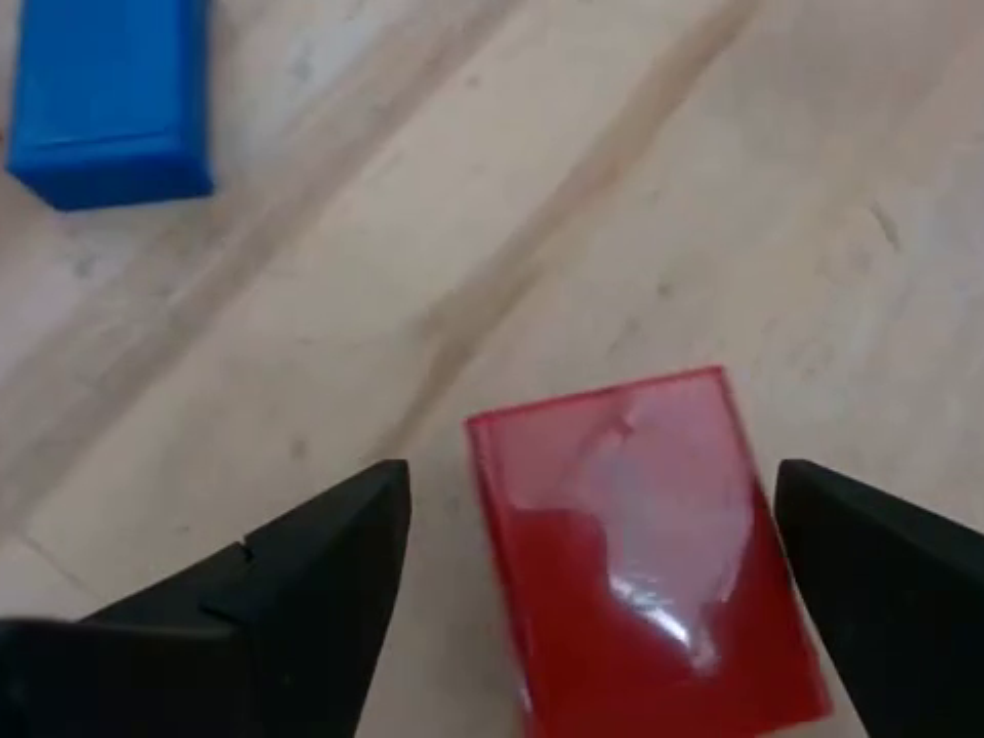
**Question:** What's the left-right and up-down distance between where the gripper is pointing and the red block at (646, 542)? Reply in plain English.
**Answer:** To point right at the red block at (646, 542), I need to shift 0.3 in to the right and 0.2 in down.

